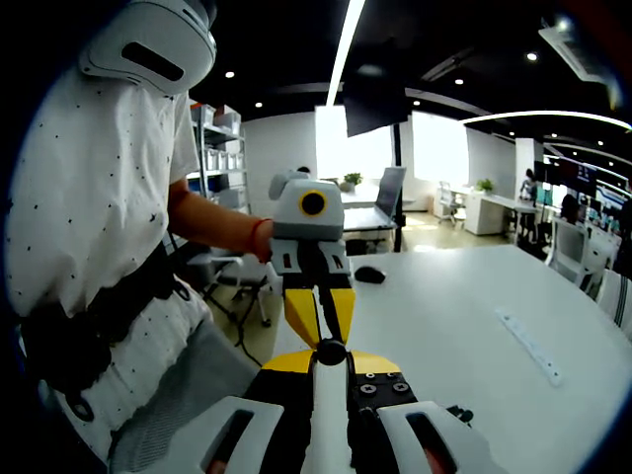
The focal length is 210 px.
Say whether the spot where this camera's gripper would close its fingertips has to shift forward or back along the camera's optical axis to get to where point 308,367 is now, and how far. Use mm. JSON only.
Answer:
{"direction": "back", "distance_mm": 41}

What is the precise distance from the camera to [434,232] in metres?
3.35

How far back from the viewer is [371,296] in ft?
1.85

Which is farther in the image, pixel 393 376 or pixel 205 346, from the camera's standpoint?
pixel 205 346

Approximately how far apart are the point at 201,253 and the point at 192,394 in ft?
6.37

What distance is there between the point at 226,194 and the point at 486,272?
292.0cm

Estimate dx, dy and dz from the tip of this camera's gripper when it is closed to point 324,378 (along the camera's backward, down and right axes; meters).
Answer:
(-0.203, 0.168, -0.006)

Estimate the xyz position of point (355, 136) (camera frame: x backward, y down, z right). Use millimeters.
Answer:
(-1008, -622, 159)

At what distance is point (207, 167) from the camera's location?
1.76 meters

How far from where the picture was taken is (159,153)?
0.17 m

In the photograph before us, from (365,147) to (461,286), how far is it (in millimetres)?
4126

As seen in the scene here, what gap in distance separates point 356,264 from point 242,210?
2.50 metres

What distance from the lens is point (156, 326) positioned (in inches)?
6.40

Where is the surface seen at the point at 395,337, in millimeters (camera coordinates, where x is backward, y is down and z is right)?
(-413, 188, 152)

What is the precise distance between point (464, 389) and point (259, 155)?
15.489 feet

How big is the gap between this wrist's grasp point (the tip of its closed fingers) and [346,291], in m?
0.07

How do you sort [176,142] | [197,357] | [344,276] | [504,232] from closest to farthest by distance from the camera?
[344,276] < [197,357] < [176,142] < [504,232]

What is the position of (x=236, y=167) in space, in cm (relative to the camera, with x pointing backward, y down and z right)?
(-257.5, -117.7, -124.9)

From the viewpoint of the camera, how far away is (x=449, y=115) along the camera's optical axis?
12.007 ft

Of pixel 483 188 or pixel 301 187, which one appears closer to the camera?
pixel 301 187

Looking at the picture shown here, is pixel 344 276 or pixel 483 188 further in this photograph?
pixel 483 188

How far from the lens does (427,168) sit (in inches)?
165.79

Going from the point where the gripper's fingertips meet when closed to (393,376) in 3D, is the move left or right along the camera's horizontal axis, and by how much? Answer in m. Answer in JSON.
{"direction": "right", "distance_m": 0.026}

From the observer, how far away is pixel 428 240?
300.7 cm

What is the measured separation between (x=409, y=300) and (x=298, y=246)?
1.386 ft

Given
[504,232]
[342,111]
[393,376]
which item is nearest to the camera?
[393,376]

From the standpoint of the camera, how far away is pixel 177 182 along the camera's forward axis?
11.81 inches
